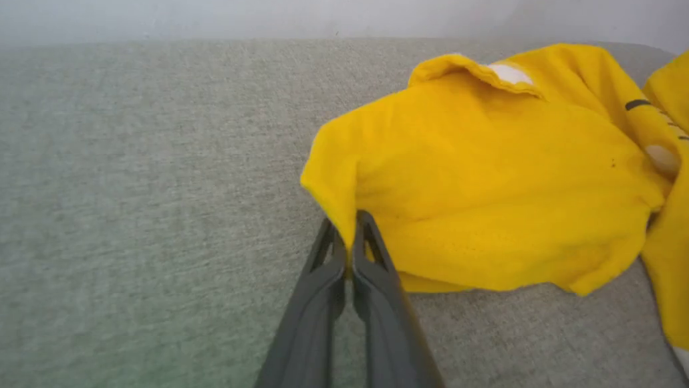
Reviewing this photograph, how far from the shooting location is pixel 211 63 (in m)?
0.178

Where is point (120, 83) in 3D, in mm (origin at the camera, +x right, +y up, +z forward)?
(-106, 52, 158)

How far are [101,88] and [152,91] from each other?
0.071 feet

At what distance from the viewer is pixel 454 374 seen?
0.104 metres

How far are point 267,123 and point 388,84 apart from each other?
7.8 cm

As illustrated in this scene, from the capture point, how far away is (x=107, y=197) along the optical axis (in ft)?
0.392

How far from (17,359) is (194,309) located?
4.4 centimetres

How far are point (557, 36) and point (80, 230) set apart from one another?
1.669 ft

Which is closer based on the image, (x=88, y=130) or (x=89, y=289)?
(x=89, y=289)

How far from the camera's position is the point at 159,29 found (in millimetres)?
282

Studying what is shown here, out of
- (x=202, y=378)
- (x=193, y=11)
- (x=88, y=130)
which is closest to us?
(x=202, y=378)

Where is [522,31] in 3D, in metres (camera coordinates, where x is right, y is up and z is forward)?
(0.217, 0.197, 0.381)

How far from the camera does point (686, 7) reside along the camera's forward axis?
40.6 cm

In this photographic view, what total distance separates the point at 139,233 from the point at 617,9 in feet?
1.815

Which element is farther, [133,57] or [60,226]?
[133,57]

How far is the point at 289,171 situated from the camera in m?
0.139

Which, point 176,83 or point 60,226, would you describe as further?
point 176,83

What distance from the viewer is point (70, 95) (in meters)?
0.148

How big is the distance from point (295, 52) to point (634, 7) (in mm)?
474

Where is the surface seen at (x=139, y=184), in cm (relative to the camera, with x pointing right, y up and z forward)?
(-7.5, 0.4, 12.5)

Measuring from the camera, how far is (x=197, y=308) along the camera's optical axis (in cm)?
10.3

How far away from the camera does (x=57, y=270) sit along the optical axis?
10.3cm

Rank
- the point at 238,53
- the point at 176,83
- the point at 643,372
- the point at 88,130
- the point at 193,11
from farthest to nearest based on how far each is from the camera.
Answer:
the point at 193,11 > the point at 238,53 > the point at 176,83 > the point at 88,130 > the point at 643,372
